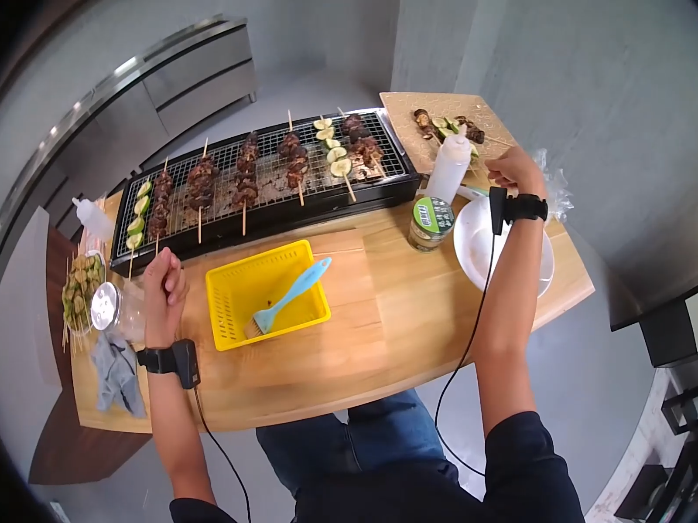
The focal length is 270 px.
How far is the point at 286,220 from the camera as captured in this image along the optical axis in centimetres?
46.4

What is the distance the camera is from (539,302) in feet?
1.202

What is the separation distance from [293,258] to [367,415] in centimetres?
36.5

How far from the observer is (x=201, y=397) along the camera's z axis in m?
0.335

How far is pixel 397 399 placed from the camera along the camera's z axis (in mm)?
496

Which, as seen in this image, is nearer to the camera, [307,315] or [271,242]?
[307,315]

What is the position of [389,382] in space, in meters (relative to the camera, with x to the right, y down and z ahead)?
(0.055, 0.169, 0.346)

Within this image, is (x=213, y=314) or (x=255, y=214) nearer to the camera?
(x=213, y=314)

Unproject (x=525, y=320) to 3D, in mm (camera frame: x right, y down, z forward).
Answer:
(226, 78, 287)

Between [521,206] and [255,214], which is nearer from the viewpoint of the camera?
[521,206]

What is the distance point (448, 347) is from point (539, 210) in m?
0.233

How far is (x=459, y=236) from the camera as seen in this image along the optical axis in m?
0.408

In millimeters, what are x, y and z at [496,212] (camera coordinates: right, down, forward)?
(212, -71, 342)

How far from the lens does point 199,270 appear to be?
16.35 inches

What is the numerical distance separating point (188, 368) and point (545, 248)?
610mm

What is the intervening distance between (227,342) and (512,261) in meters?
0.388

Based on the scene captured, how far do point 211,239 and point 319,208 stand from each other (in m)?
0.209

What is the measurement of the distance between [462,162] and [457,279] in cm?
18.7

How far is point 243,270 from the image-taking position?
0.365 metres

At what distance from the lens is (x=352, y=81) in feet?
6.269

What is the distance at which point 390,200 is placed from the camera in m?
0.479
